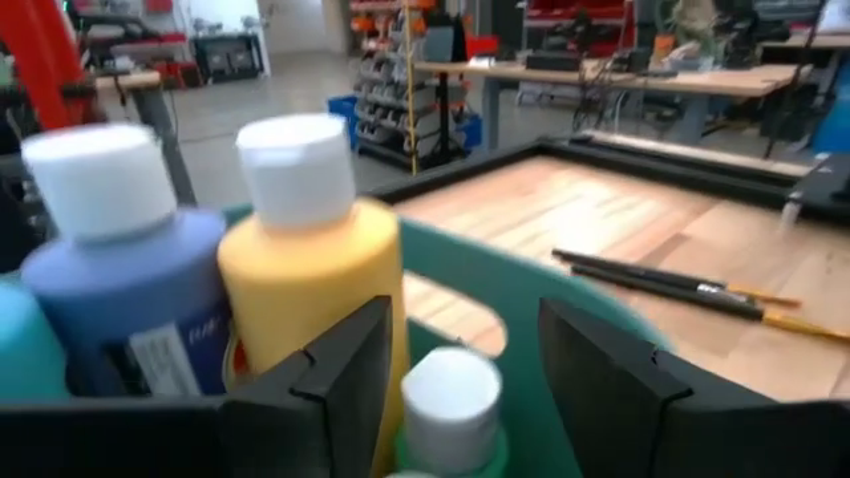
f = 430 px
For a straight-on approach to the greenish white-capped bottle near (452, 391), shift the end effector 4 millimetres left and 19 millimetres down.
